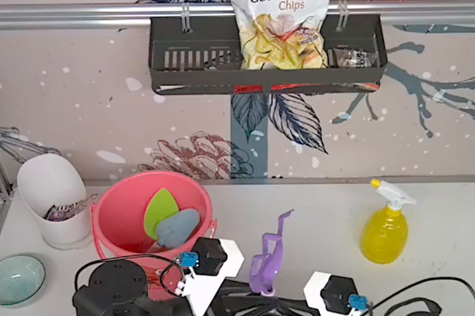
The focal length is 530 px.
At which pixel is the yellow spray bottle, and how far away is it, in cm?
(386, 230), 102.1 cm
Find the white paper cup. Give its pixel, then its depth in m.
(52, 187), 1.050 m
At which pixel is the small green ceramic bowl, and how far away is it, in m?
(7, 279), 1.029 m
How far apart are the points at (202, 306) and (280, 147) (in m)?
0.728
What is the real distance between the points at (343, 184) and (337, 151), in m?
0.082
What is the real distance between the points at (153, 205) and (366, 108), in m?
0.516
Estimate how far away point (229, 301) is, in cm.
59.5
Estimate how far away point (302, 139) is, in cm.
122.1
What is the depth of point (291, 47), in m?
0.880
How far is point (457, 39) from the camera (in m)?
1.040
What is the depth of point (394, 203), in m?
0.987
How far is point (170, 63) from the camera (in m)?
0.951
